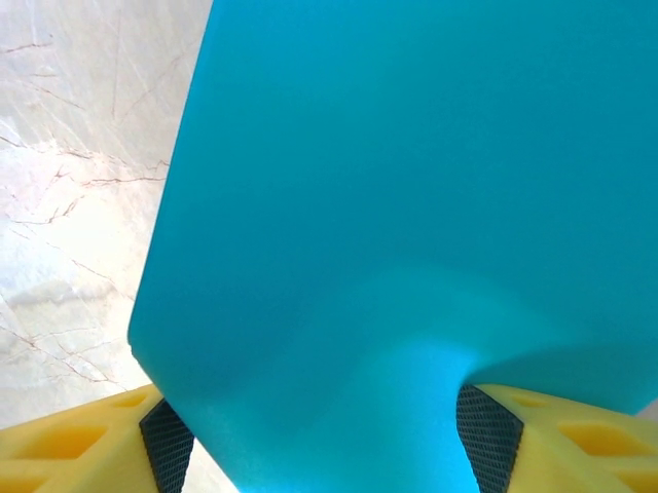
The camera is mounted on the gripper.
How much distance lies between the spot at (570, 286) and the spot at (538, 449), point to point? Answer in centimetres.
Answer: Approx. 2.7 centimetres
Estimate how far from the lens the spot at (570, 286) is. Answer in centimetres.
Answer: Approx. 6.7 centimetres
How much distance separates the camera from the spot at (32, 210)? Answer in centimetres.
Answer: Approx. 12.4 centimetres
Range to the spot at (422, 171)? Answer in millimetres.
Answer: Approx. 65 millimetres
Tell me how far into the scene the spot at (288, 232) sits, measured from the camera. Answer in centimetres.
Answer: Approx. 7.0 centimetres
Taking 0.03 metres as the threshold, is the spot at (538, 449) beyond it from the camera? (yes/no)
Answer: Yes
